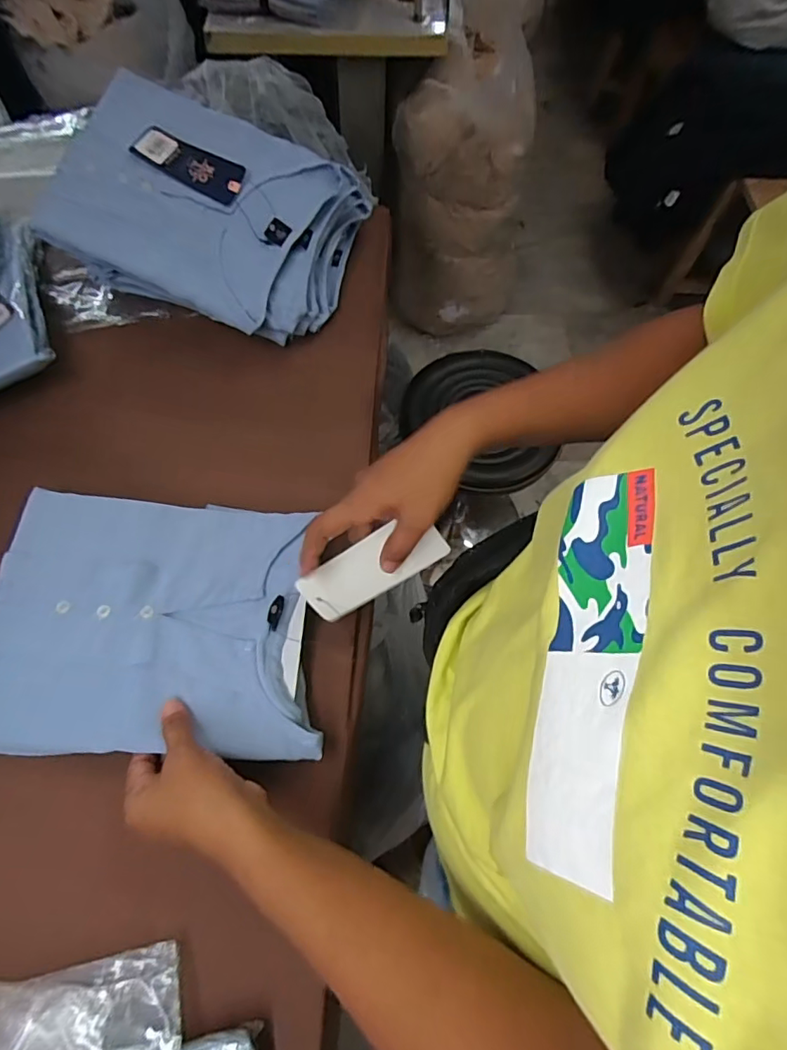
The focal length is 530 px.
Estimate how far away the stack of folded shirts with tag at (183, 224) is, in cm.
60.5
